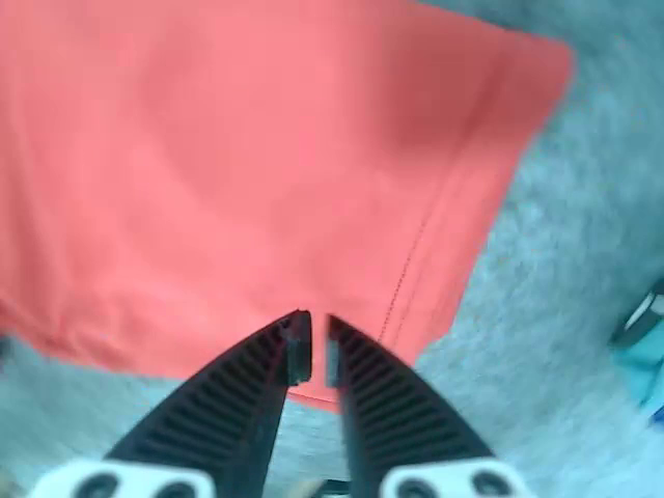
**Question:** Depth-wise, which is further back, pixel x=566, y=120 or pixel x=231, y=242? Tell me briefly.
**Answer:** Comparing pixel x=566, y=120 with pixel x=231, y=242, the object at greater depth is pixel x=231, y=242.

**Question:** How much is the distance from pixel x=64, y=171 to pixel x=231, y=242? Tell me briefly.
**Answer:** A string stretched from pixel x=64, y=171 to pixel x=231, y=242 would measure 62 millimeters.

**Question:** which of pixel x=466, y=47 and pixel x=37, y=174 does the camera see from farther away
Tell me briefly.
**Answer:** Measured from the camera, the farther of pixel x=466, y=47 and pixel x=37, y=174 is pixel x=37, y=174.

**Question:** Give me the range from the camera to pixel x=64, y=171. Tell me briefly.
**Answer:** The distance between the lens and pixel x=64, y=171 is 166 millimeters.

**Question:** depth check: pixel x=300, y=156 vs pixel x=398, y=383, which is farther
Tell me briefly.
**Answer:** As for pixel x=300, y=156 and pixel x=398, y=383, the farther away is pixel x=300, y=156.

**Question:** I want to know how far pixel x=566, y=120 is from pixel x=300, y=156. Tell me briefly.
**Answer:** A string stretched from pixel x=566, y=120 to pixel x=300, y=156 would measure 89 millimeters.

